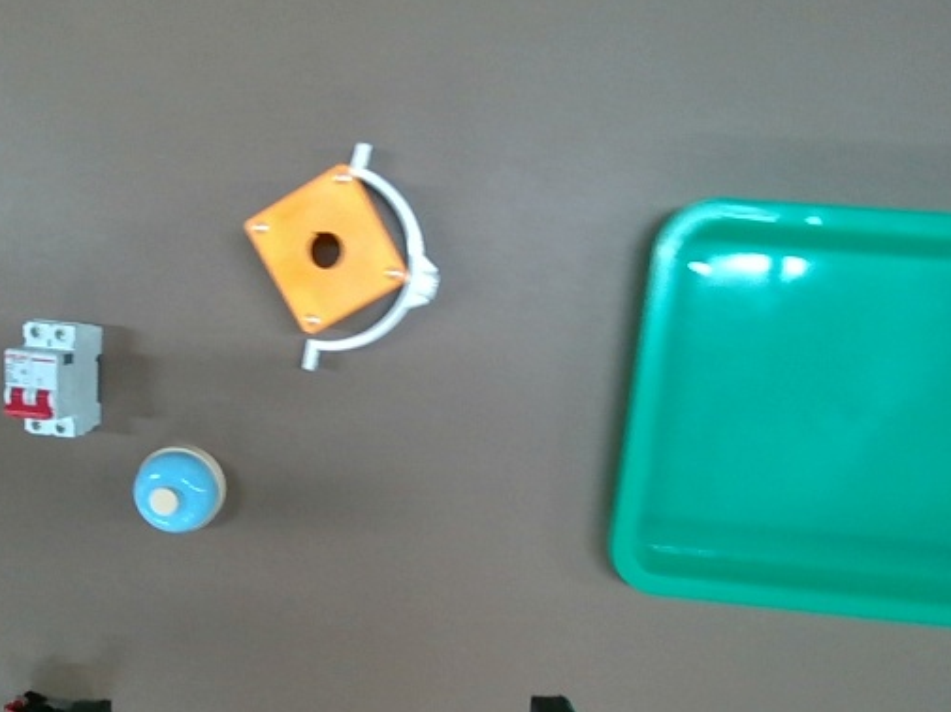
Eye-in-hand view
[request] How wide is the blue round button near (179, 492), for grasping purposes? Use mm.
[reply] Roughly 64 millimeters.
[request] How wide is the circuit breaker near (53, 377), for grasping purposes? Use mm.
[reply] Roughly 64 millimeters.
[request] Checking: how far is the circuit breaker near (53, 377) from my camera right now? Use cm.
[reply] Roughly 47.5 centimeters.
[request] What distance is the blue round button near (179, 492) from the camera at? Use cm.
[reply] Roughly 51.1 centimeters.
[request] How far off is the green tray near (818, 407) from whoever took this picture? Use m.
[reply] Roughly 0.487 meters.
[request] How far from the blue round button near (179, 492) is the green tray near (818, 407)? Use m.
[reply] Roughly 0.440 meters.
